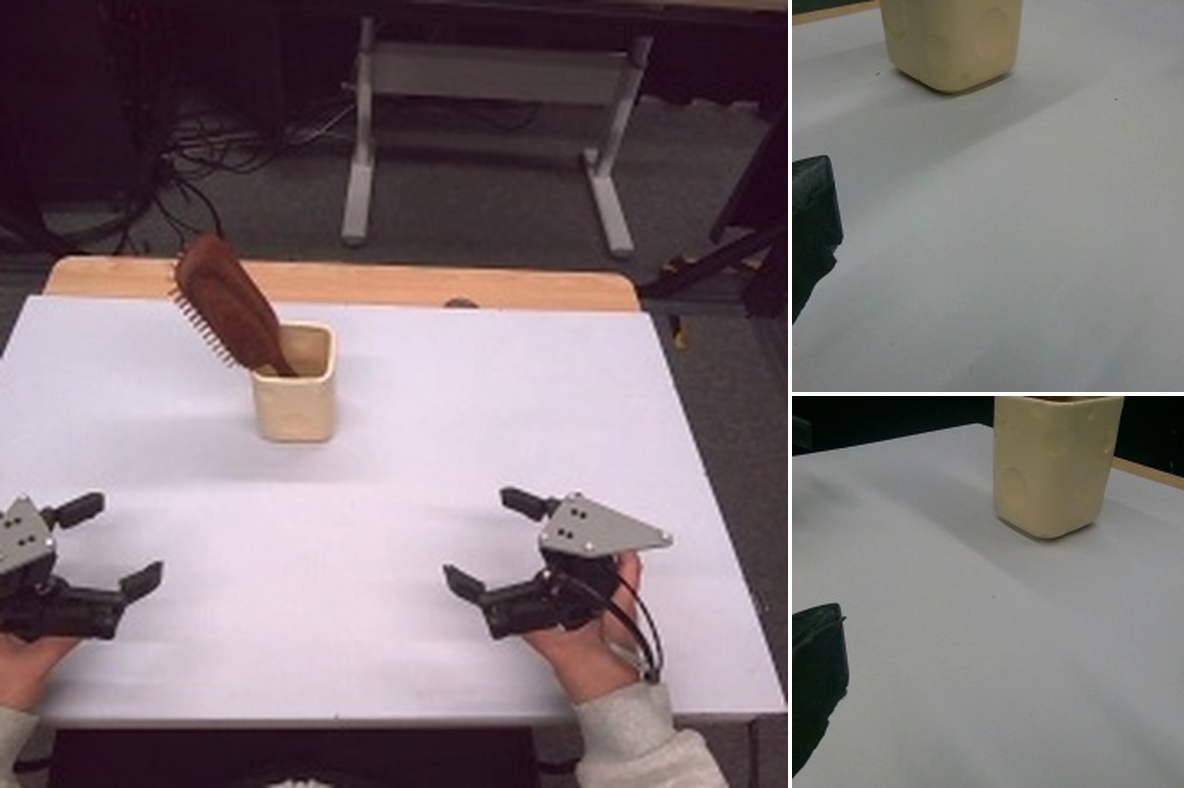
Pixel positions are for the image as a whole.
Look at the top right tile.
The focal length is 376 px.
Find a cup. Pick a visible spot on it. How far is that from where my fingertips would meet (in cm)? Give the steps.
Where the fingertips would meet: pixel (1014, 169), depth ≈ 10.8 cm
Cup: pixel (951, 30), depth ≈ 23.6 cm
Forward = object depth - fingertip depth = 23.6 - 10.8 = 12.8 cm
Right of the fingertips ≈ -3.4 cm
Down from the fingertips ≈ -9.3 cm
Distance = √(forward² + right² + down²) = √(12.8² + (-3.4)² + (-9.3)²) = 16.2 cm
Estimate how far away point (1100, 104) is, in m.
0.28
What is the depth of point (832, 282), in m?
0.15
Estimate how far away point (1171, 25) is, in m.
0.43
